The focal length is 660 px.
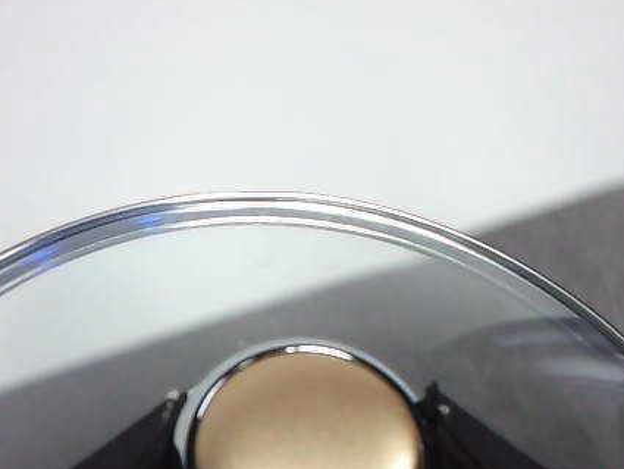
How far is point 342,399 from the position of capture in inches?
4.28

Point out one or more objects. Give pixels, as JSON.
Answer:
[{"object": "lid", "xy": [263, 291]}]

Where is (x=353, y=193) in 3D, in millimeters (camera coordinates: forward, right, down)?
(874, 54, -53)

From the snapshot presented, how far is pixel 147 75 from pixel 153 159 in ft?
0.291

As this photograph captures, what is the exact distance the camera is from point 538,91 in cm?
94.0

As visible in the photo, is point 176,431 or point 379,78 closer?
point 176,431

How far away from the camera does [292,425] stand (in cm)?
10.4

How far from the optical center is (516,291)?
0.788ft

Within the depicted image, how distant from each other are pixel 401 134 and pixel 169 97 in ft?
1.025

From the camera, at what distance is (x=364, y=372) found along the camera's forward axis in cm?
11.3

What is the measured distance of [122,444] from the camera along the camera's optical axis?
4.10 inches

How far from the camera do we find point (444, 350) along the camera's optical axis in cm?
68.5

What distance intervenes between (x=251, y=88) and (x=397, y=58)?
19.0 centimetres

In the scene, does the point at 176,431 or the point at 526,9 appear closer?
the point at 176,431

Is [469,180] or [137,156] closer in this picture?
[137,156]

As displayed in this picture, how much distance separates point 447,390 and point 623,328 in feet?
0.858

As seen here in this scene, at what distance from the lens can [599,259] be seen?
91.9 centimetres

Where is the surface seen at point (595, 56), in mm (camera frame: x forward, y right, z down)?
(957, 395, -247)
